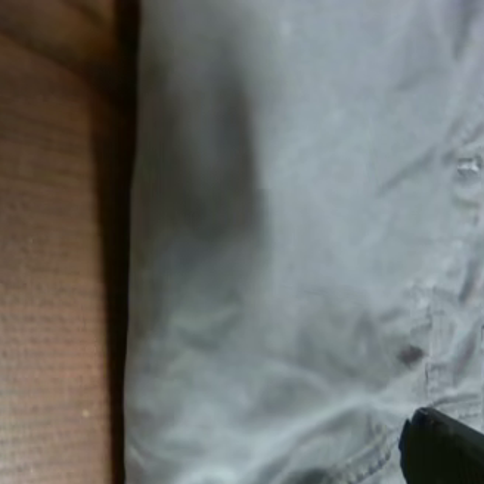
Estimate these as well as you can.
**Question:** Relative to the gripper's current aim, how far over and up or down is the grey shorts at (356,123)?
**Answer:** Right 6 centimetres / up 5 centimetres.

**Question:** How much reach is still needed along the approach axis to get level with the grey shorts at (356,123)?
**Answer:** Approx. 9 centimetres.

